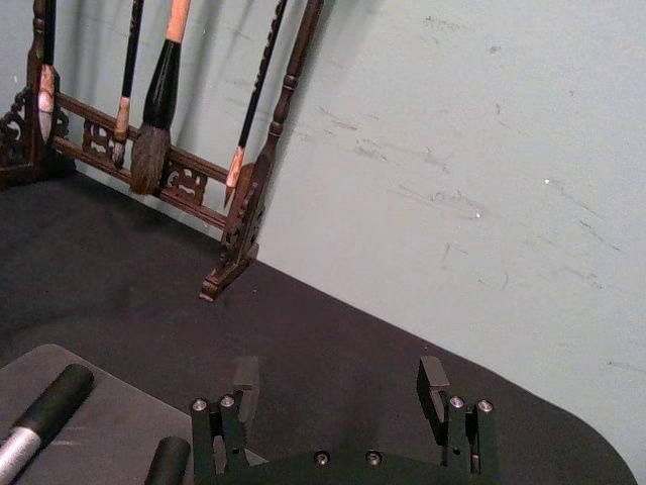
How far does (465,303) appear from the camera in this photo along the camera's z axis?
1.322ft

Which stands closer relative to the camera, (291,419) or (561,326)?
(291,419)

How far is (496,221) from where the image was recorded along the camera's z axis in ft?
1.20

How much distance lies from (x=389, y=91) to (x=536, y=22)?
0.12 metres

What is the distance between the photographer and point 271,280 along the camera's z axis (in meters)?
0.43

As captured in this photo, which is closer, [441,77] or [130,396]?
[130,396]

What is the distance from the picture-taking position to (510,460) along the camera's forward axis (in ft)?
1.07

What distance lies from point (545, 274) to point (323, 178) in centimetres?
23.0

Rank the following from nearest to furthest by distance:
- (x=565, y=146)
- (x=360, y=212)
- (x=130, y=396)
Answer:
(x=130, y=396), (x=565, y=146), (x=360, y=212)

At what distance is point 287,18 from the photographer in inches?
14.14

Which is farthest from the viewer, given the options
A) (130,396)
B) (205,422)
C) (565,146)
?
(565,146)

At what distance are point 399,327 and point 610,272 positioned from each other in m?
0.20

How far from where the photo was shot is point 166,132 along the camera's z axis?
0.35m

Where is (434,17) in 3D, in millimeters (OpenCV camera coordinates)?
(93, -183, 321)

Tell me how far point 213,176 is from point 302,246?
4.77 inches

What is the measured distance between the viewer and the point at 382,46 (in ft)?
1.12

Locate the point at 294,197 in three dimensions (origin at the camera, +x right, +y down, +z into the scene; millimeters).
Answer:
(-28, -47, 416)

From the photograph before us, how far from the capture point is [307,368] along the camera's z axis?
33.6 centimetres

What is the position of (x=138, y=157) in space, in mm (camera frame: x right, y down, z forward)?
(-162, -76, 353)

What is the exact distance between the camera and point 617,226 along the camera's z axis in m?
0.34

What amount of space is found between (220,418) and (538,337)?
1.184 ft

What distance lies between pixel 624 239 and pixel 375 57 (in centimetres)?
26.6

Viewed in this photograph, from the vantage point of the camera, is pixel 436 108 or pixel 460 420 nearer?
pixel 460 420
